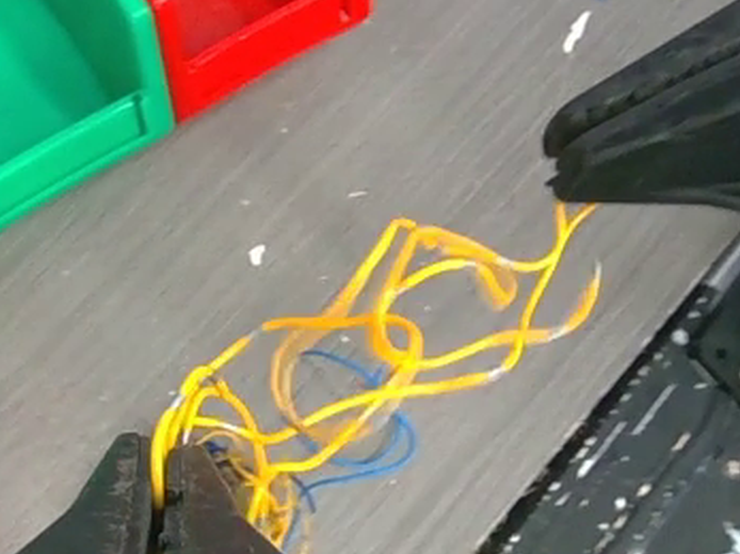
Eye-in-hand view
- Given 30 inches, is the surface at (306, 163) nearer the camera than that? Answer yes or no.
- Yes.
- Compare the surface at (169, 480) with the surface at (9, 243): which one is closer to the camera? Answer in a sentence.
- The surface at (169, 480) is closest.
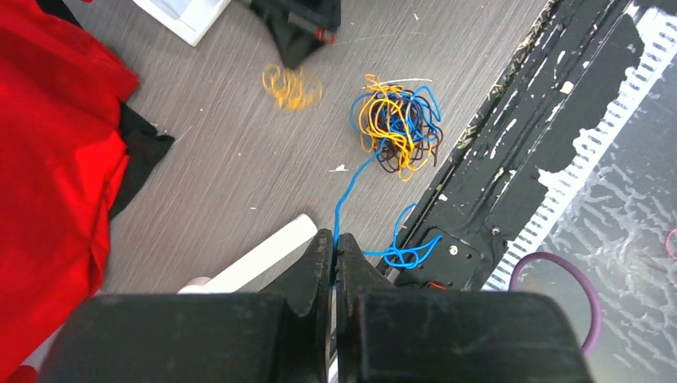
- Given 5.5 inches, is the surface at (62, 100) nearer the camera than that? Answer yes or no.
- No.
- Compare the surface at (488, 77) with the surface at (112, 230): which one is closer to the camera? Answer in a sentence.
- The surface at (488, 77) is closest.
